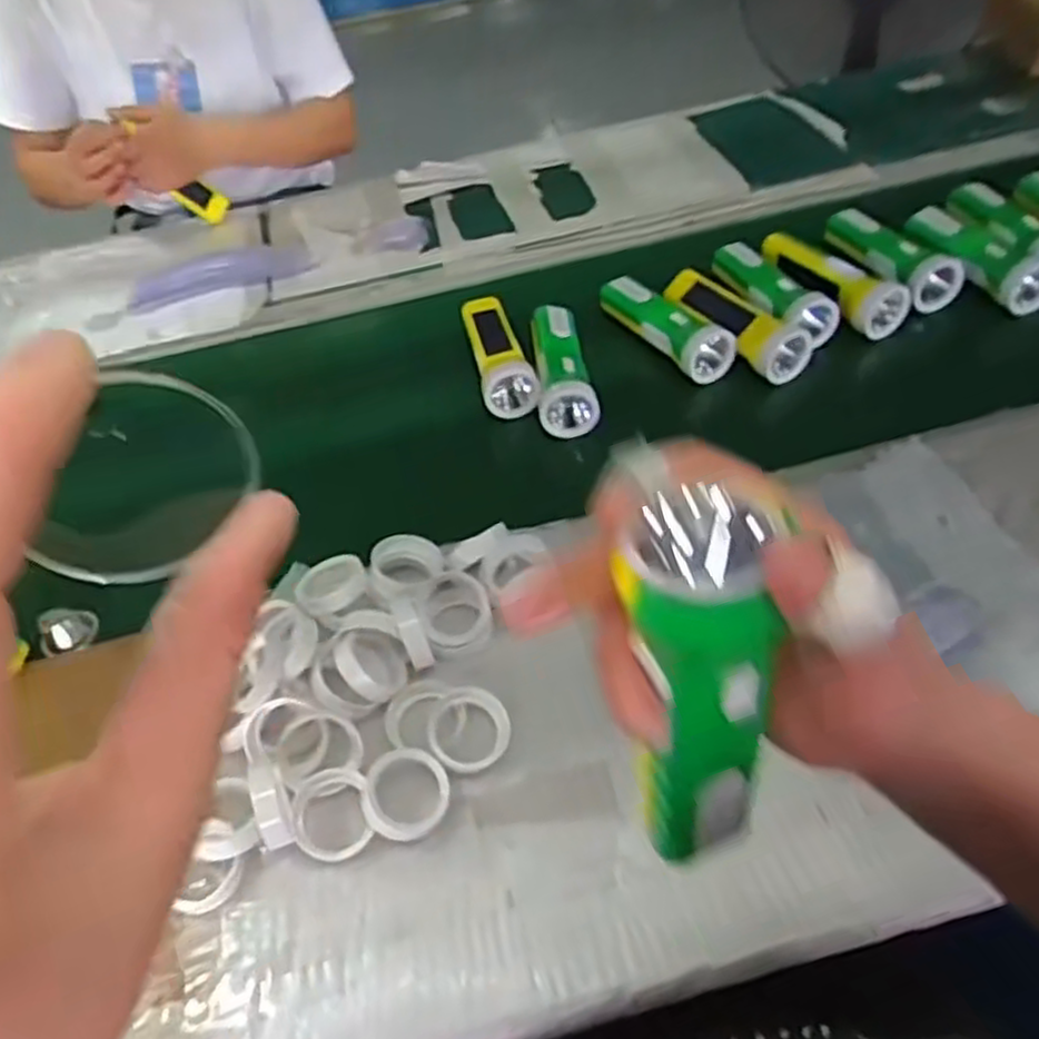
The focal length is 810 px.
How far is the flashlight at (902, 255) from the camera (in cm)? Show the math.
Endpoints: (825, 227), (960, 294)
Physical size ≈ 15.2 cm
Apparent size = sqrt((960 - 825)^2 + (294 - 227)^2) = 151 px
Depth = focal length * physical size / apparent size = 810 * 15.2 / 151 = 81.5 cm
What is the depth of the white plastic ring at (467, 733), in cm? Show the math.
Endpoints: (468, 686), (468, 775)
Physical size ≈ 5.8 cm
Apparent size = 775 - 686 = 89 px
Depth = focal length * physical size / apparent size = 810 * 5.8 / 89 = 52.8 cm
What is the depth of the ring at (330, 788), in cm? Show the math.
Endpoints: (332, 768), (332, 863)
Physical size ≈ 5.9 cm
Apparent size = 863 - 768 = 95 px
Depth = focal length * physical size / apparent size = 810 * 5.9 / 95 = 50.3 cm
